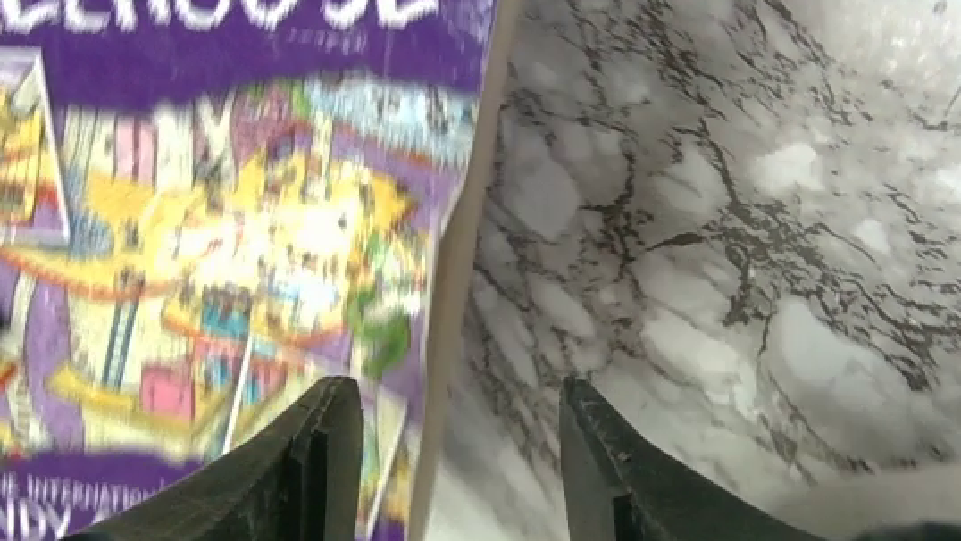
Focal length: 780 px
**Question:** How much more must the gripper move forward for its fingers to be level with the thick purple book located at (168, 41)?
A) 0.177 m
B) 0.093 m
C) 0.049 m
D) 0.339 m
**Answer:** C

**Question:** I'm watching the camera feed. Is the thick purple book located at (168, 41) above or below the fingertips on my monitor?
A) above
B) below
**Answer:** A

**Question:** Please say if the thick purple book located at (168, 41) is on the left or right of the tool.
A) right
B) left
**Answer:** B

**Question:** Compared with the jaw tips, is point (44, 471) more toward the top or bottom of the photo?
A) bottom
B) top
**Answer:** A

